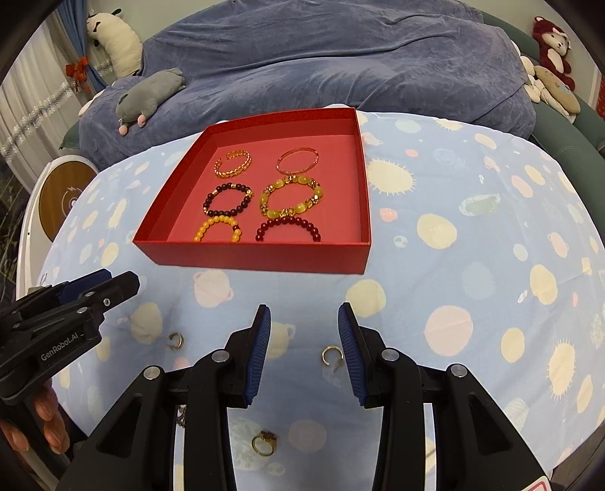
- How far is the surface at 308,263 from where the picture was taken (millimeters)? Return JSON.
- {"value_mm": 198}
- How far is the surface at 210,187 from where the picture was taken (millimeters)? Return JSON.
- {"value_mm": 305}
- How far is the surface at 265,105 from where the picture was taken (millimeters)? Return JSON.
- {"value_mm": 706}
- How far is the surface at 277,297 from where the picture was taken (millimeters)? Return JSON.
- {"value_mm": 206}
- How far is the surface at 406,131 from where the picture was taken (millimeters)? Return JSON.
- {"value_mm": 322}
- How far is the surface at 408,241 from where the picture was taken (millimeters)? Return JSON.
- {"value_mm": 216}
